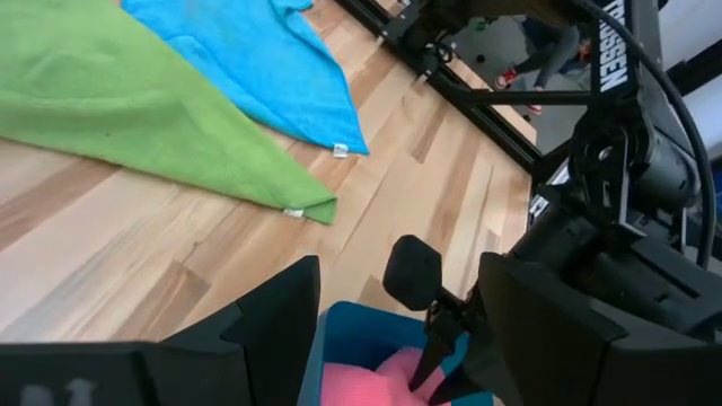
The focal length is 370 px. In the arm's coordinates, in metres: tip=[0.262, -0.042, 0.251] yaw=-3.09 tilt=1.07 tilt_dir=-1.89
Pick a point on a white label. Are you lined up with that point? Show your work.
White label: at (613, 46)
Spot straight below the gripper: (195, 386)
Error right in the picture ≈ 0.191 m
Error up in the picture ≈ 0.222 m
Picture right, in the arm's axes = (cos(yaw), sin(yaw)) = (cos(-3.09), sin(-3.09)) = (-0.999, -0.052)
Picture up, in the arm's axes = (-sin(yaw), cos(yaw)) = (0.052, -0.999)
Move = error right · picture right + error up · picture up = 0.191 · (-0.999, -0.052) + 0.222 · (0.052, -0.999) = (-0.179, -0.232) m
New position = tip + move = (0.262, -0.042) + (-0.179, -0.232) = (0.083, -0.274) m
Length of the move = √((-0.179)² + (-0.232)²) = 0.293 m
Lined up (within 0.02 m)? 0.293 ≥ 0.02, so no
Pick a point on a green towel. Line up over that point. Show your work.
Green towel: at (106, 99)
Spot straight below the gripper: (195, 386)
Error right in the picture ≈ -0.141 m
Error up in the picture ≈ 0.222 m
Picture right, in the arm's axes = (cos(yaw), sin(yaw)) = (cos(-3.09), sin(-3.09)) = (-0.999, -0.052)
Picture up, in the arm's axes = (-sin(yaw), cos(yaw)) = (0.052, -0.999)
Move = error right · picture right + error up · picture up = -0.141 · (-0.999, -0.052) + 0.222 · (0.052, -0.999) = (0.152, -0.214) m
New position = tip + move = (0.262, -0.042) + (0.152, -0.214) = (0.414, -0.256) m
Length of the move = √(0.152² + (-0.214)²) = 0.262 m
Already lined up (within 0.02 m)? 0.262 ≥ 0.02, so no
